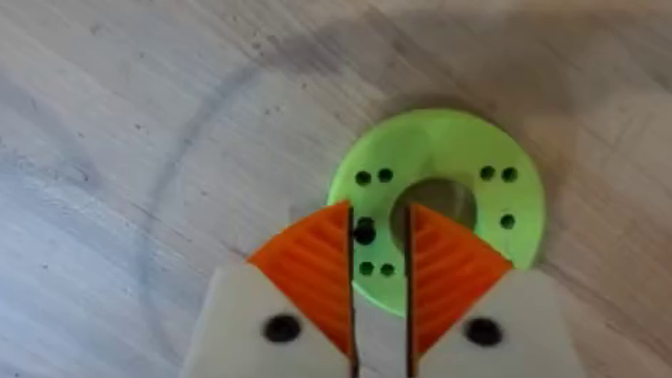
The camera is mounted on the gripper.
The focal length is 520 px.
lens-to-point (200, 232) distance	233mm
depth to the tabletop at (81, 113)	224mm
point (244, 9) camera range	208mm
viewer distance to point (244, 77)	215mm
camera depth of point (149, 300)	244mm
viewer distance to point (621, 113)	206mm
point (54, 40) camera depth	218mm
